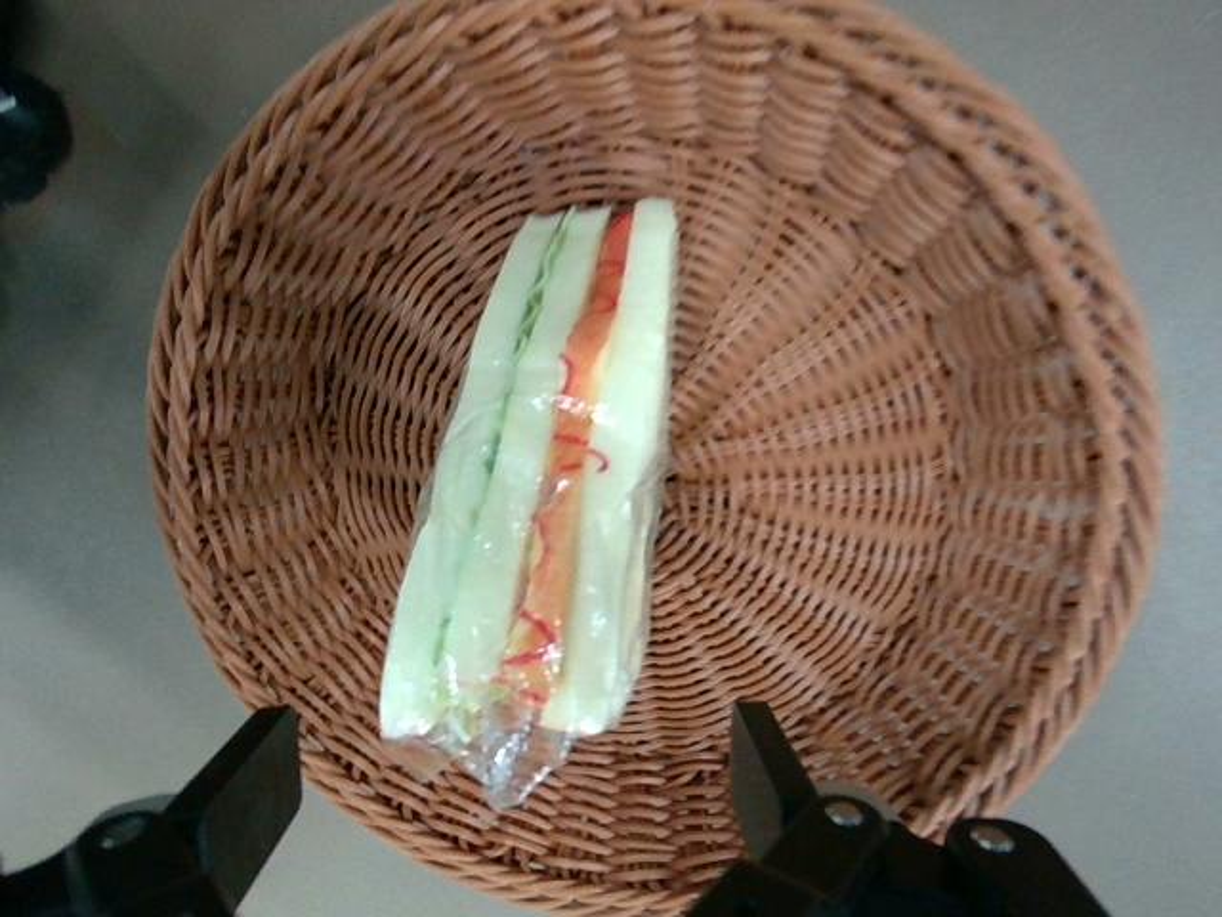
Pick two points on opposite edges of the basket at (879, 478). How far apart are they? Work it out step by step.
Actual span ~ 28.8 cm
Edge pixels: (151, 458), (1159, 458)
Apparent span = 1159 - 151 = 1008 px
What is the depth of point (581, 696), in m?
0.156
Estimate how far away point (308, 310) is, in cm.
24.1
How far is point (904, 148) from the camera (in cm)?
18.8
